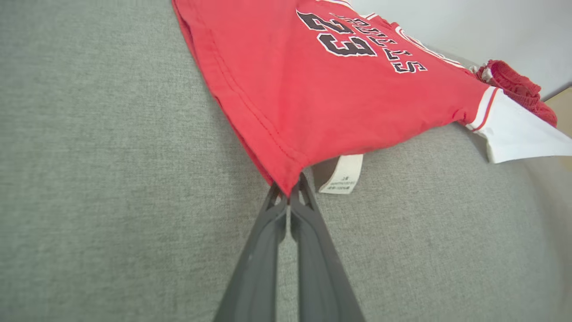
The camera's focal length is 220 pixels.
The image puts the small white sewn-in label located at (x=342, y=175) at a depth of fourteen centimetres.
Of the surface at (x=206, y=15) and the surface at (x=489, y=196), the one with the larger depth is the surface at (x=489, y=196).
The small white sewn-in label located at (x=342, y=175) and the surface at (x=438, y=273) sit about eleven centimetres from each other.
Judging by eye, the surface at (x=338, y=197) is fifteen centimetres from the camera.
Depth comparison of the surface at (x=438, y=273) and the surface at (x=205, y=13): the farther is the surface at (x=205, y=13).
The camera depth at the surface at (x=368, y=52) is twenty-three centimetres.
